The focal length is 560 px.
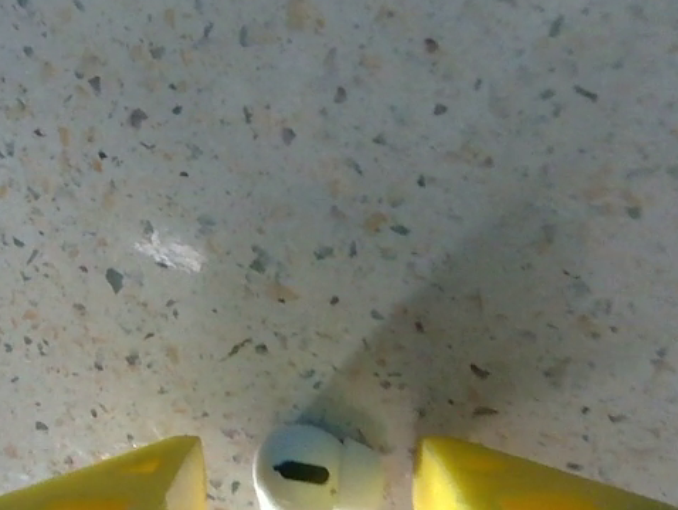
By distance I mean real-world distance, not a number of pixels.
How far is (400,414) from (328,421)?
0.042ft

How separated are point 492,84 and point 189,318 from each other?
0.200ft

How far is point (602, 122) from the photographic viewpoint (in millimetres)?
76

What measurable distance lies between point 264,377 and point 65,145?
51mm

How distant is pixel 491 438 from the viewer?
0.095m

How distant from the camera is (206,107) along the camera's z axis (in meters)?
0.083

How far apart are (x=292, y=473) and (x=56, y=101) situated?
71 mm

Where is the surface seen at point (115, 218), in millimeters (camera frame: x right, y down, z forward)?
(-38, -6, 91)

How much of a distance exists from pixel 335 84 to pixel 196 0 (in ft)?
0.076

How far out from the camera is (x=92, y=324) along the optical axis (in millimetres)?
99

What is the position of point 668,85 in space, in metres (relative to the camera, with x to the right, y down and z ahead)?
(0.042, -0.022, 0.074)

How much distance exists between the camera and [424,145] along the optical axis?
0.264ft

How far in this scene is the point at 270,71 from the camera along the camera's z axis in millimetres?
80

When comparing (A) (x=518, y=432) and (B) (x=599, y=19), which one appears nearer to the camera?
(B) (x=599, y=19)

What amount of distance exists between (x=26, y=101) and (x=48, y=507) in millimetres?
62

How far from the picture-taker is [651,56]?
7.3 cm

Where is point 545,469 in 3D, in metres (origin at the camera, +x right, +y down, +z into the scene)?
(0.028, 0.029, 0.077)

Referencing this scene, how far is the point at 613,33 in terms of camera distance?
7.3cm

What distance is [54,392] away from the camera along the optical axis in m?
0.106
